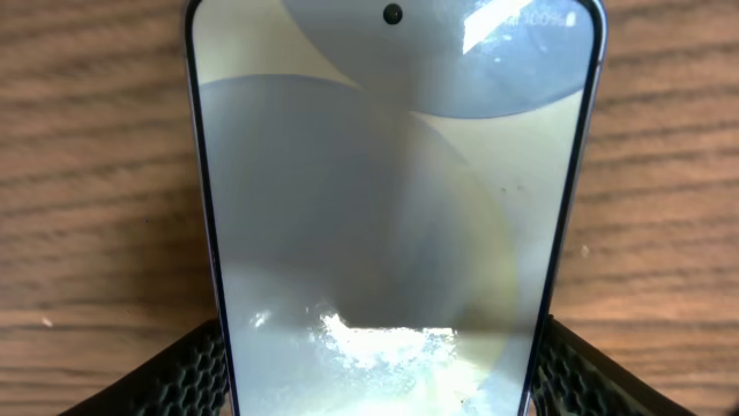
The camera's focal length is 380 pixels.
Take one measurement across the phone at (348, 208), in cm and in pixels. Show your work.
Physical size ≈ 7.4 cm
Edges: (204, 208), (568, 208)
Size in pixels = 568 − 204 = 364 px
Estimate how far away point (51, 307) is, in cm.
9.3
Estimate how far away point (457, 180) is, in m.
0.074
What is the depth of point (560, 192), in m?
0.074
